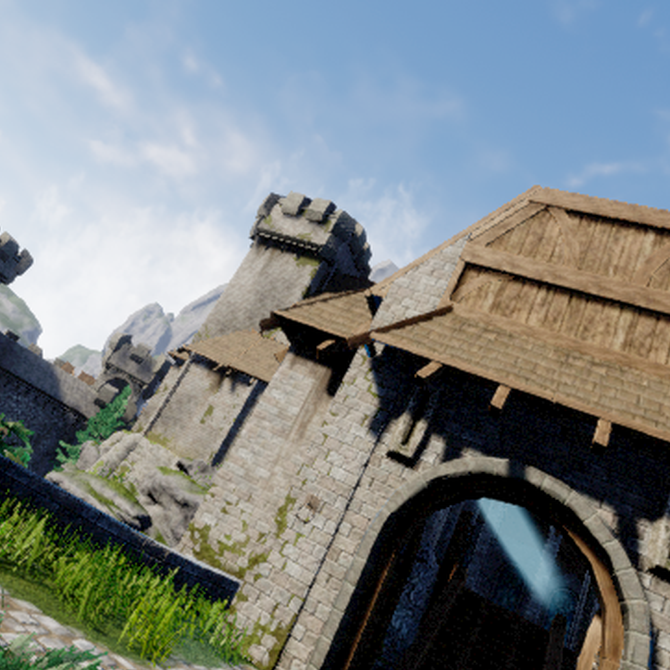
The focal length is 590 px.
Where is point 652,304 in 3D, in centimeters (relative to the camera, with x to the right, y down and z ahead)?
(494, -54, 961)

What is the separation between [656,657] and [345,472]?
4354 mm

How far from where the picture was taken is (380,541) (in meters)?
8.73

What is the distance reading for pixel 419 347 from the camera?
934cm

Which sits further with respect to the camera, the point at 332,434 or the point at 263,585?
the point at 332,434

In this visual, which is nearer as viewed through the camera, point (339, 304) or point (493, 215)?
point (493, 215)

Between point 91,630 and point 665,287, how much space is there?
9.28 meters

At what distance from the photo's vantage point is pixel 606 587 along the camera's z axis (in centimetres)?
813

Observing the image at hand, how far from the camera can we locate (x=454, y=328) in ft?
32.5

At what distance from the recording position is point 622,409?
27.6 ft

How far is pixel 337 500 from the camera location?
922 centimetres

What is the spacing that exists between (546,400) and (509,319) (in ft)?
6.18

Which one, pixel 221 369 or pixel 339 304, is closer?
pixel 339 304

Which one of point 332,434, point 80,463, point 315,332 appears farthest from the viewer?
point 80,463

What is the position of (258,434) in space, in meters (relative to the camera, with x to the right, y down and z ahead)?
(-1.75, 2.13, 13.35)

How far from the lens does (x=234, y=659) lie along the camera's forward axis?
7751mm

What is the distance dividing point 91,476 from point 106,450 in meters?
19.5

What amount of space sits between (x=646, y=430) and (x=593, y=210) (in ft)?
14.2

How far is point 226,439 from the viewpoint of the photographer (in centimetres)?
3316

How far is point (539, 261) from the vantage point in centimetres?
1037

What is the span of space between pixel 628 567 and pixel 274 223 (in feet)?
125

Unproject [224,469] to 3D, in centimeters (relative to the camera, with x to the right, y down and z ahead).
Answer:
(-244, 286, 1313)

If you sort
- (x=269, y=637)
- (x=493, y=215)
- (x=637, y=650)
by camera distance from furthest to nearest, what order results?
1. (x=493, y=215)
2. (x=269, y=637)
3. (x=637, y=650)
